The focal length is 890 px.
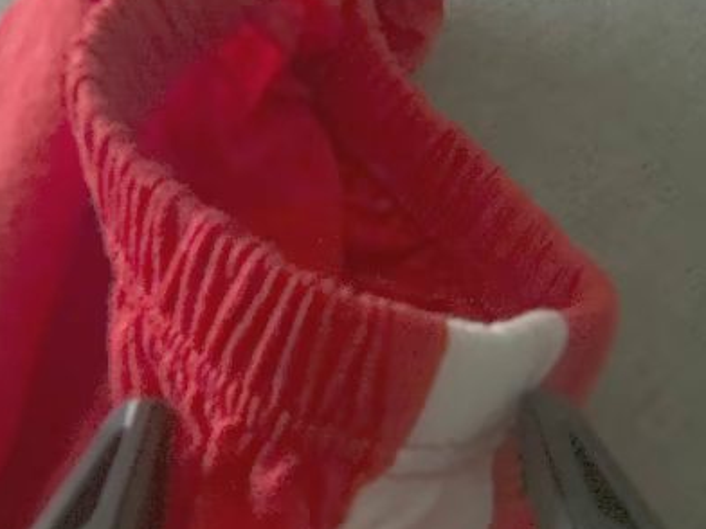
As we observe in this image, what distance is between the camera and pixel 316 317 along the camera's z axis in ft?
0.308

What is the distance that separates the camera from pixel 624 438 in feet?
0.436

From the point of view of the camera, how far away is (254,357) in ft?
0.316

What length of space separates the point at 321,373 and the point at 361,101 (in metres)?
0.055

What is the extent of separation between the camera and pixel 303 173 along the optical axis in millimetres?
133

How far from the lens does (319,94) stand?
13.9 centimetres

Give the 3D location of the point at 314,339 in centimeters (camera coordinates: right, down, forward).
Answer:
(-0.4, 0.8, 9.5)

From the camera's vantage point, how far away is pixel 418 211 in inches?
5.33

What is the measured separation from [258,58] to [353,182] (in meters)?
0.024

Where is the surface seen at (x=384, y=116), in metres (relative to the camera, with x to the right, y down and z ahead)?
(0.004, -0.023, 0.136)

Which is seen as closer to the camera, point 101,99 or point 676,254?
point 101,99

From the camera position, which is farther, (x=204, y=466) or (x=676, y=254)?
(x=676, y=254)

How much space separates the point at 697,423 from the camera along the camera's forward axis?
0.444 feet

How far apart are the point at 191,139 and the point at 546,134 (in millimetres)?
79

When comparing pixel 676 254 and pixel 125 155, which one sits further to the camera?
pixel 676 254

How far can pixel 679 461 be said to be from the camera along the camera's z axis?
0.431 ft

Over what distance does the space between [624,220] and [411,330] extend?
0.080 meters

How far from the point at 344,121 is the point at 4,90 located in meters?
0.054

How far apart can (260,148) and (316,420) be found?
5.0 cm

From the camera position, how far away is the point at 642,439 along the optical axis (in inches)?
5.22

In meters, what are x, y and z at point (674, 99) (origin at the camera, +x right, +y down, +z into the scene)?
(0.065, -0.033, 0.181)
